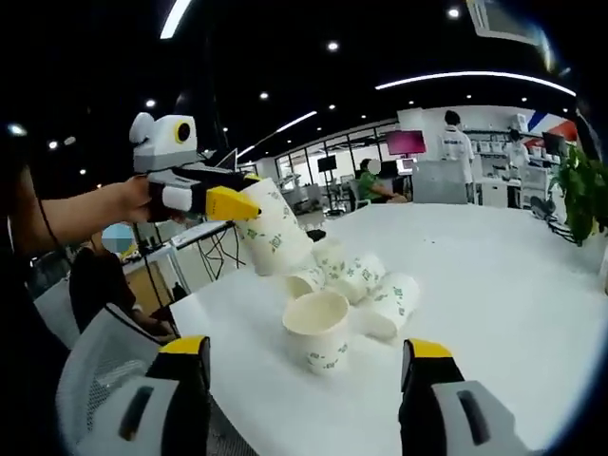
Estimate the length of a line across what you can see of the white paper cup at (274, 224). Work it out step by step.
True size ≈ 5.5 cm
Edge pixels: (245, 244), (292, 213)
Size in pixels = √((292 − 245)² + (244 − 213)²) = 56 px
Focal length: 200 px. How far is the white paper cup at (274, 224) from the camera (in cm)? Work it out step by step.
Distance from the camera = focal length × true size ÷ size in pixels = 200 × 5.5 ÷ 56 = 19.6 cm
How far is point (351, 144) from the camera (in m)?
5.099
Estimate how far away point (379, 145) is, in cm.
476.8
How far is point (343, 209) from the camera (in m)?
4.931
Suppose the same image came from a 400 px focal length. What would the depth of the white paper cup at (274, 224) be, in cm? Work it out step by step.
Distance from the camera = focal length × true size ÷ size in pixels = 400 × 5.5 ÷ 56 = 39.3 cm
